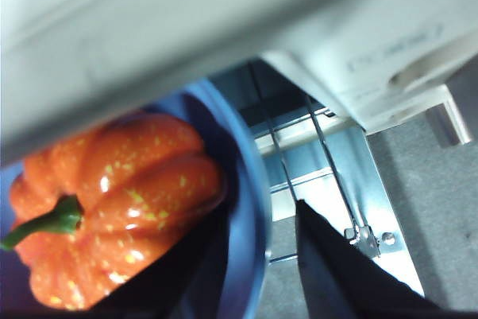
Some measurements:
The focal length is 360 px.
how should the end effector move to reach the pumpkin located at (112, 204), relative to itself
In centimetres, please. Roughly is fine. left by 5 cm, up by 1 cm and back by 1 cm
